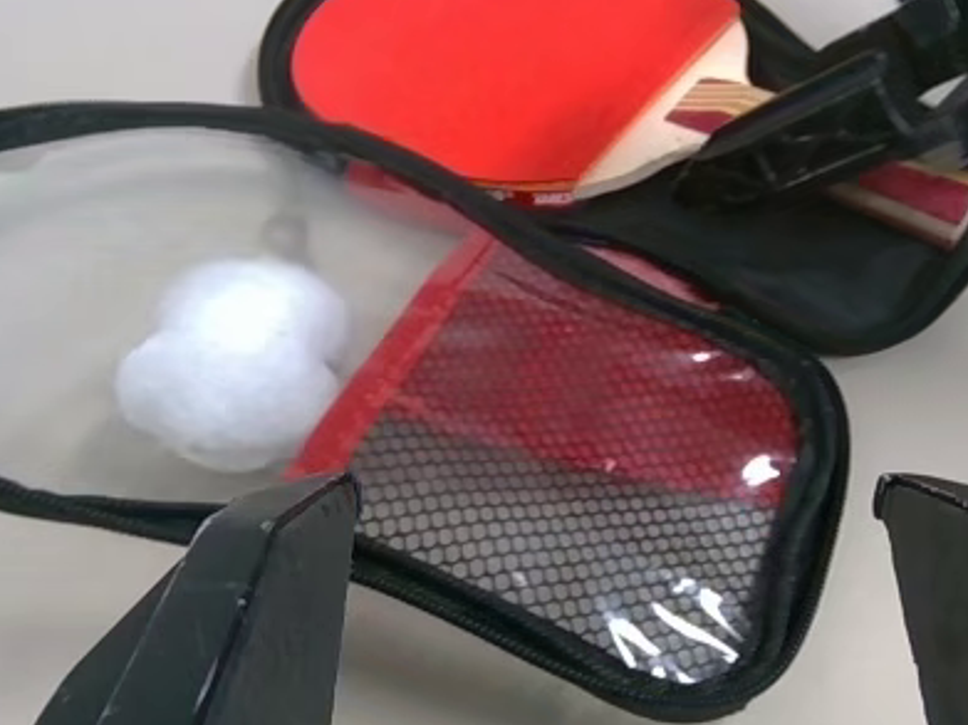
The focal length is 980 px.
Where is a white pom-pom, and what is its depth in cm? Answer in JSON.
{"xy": [231, 382], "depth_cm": 23.0}
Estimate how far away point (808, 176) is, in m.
0.27
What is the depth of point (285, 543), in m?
0.08
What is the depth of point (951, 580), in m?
0.09
